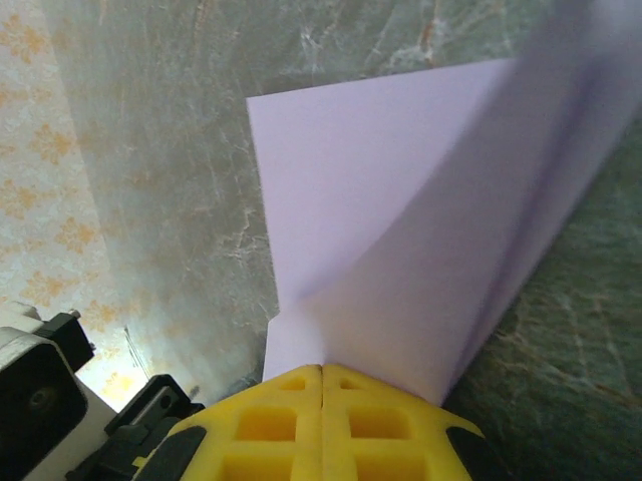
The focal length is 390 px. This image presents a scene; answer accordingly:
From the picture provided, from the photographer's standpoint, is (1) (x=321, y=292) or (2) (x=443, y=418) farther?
(1) (x=321, y=292)

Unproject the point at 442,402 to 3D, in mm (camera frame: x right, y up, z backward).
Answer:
(23, -32, -76)

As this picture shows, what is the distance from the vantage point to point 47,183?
1.915 ft

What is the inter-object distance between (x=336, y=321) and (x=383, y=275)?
2.2cm

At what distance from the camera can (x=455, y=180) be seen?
61 mm

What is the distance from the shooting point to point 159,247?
0.264 metres

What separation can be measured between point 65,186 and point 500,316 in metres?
0.691

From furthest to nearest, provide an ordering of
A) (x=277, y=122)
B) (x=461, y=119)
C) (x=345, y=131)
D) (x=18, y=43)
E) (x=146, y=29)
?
(x=18, y=43) → (x=146, y=29) → (x=277, y=122) → (x=345, y=131) → (x=461, y=119)

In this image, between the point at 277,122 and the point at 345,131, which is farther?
the point at 277,122

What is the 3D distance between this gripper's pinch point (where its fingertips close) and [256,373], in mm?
81

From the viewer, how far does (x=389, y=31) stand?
6.6 centimetres

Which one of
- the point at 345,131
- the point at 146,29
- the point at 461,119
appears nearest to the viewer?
the point at 461,119

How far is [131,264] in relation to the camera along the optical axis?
0.397 metres

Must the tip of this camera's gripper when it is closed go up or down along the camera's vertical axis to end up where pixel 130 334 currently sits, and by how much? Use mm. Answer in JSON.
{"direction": "down", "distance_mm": 113}

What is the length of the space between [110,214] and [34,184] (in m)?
0.233

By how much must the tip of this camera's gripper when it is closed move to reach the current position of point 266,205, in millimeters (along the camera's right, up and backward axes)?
(-18, 45, -24)

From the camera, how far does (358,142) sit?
3.06 inches

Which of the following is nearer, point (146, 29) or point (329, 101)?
point (329, 101)

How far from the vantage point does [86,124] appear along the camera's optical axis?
1.386 ft

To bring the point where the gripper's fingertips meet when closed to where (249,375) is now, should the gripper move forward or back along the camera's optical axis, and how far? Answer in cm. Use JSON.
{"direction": "forward", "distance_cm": 8.0}

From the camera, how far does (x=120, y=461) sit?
150 mm

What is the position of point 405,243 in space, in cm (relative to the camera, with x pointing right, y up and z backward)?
(1.5, -0.1, -7.3)

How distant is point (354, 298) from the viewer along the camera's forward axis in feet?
0.287

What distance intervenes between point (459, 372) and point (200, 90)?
12.5cm

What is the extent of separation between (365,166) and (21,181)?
26.30 inches

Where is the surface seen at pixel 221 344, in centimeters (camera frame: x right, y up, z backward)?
(-5.3, -5.4, -19.8)
